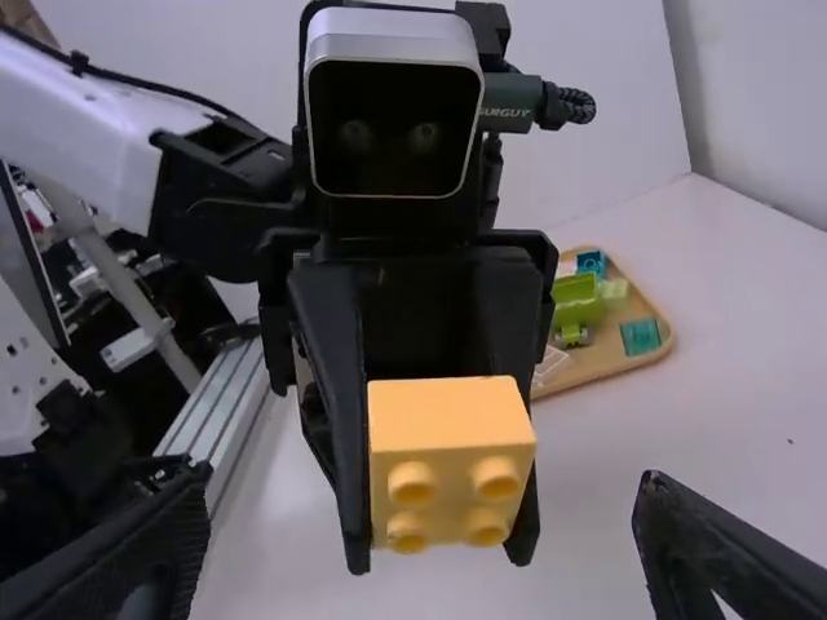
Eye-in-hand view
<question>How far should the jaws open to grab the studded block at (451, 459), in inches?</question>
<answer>1.2</answer>
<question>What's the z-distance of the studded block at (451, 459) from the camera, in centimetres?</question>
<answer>9.6</answer>
